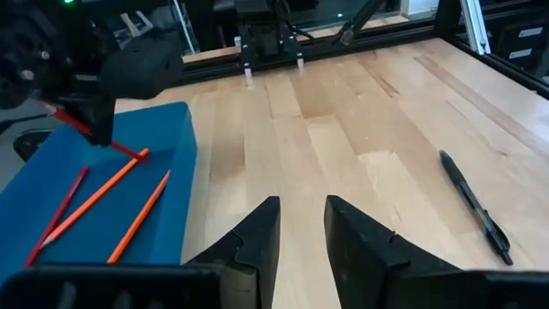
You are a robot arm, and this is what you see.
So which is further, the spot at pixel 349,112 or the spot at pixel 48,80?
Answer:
spot at pixel 349,112
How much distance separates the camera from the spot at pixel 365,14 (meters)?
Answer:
0.552
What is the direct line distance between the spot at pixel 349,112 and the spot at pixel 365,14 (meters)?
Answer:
0.242
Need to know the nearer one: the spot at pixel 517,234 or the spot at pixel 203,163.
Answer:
spot at pixel 517,234
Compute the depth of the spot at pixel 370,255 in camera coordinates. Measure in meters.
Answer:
0.064
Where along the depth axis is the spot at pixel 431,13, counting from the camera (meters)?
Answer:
0.639
